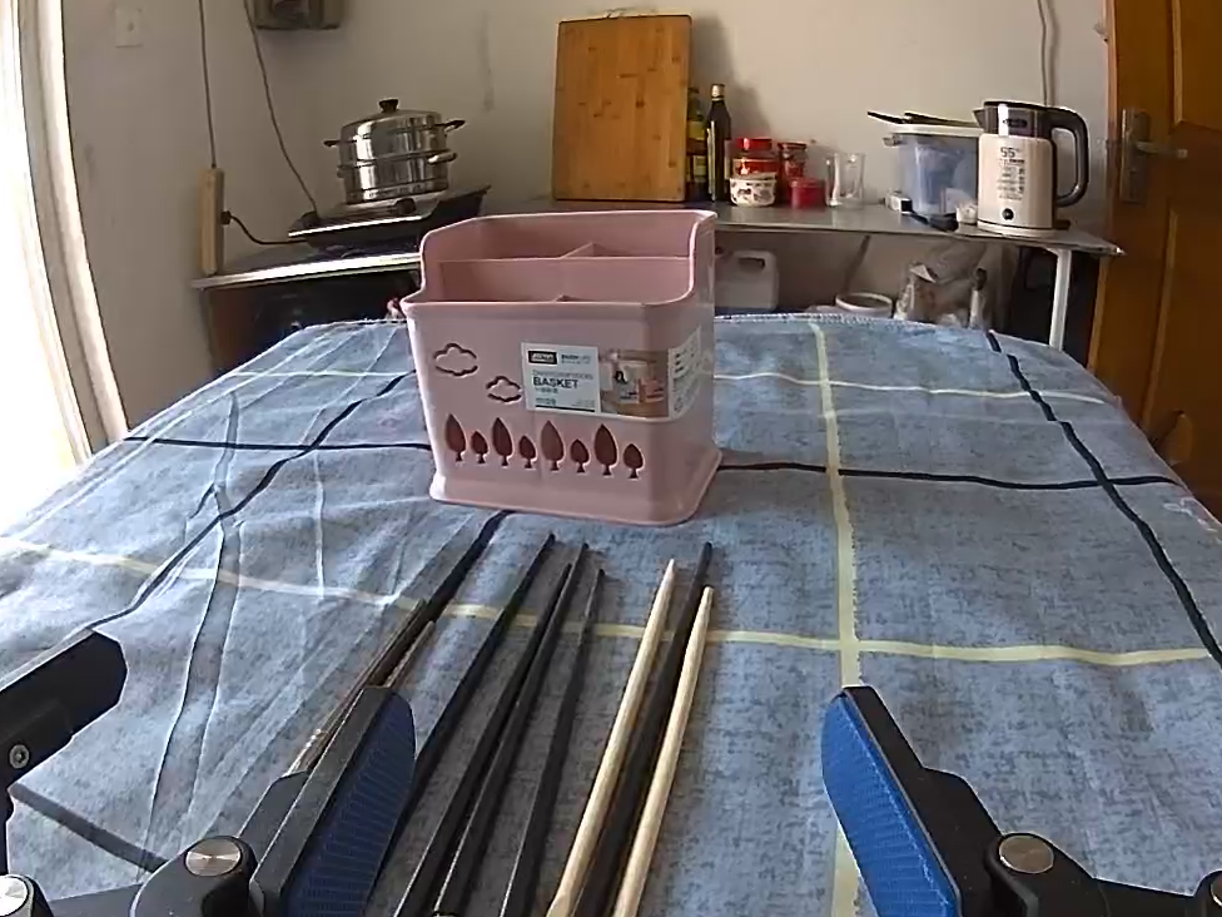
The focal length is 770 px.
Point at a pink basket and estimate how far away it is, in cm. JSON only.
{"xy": [557, 336], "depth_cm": 34.9}
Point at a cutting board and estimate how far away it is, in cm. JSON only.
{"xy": [620, 70], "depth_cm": 151.3}
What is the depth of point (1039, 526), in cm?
34.1
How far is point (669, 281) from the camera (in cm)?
36.4
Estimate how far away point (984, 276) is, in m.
1.470
